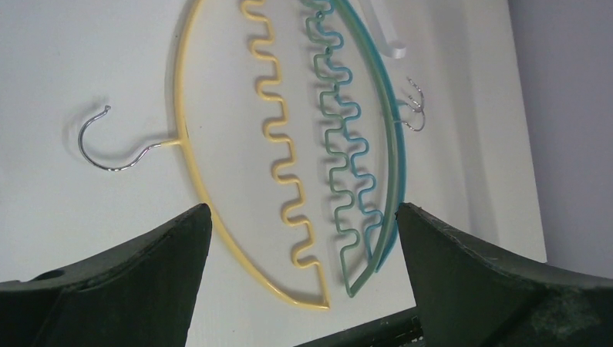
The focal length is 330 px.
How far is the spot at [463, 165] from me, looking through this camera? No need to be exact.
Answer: 58 cm.
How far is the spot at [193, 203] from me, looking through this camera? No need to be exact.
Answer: 31 cm.
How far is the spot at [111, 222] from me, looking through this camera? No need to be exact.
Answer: 27 cm.
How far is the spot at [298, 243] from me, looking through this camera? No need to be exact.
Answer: 37 cm.
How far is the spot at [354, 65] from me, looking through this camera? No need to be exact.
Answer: 45 cm.
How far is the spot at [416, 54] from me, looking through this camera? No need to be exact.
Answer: 54 cm.
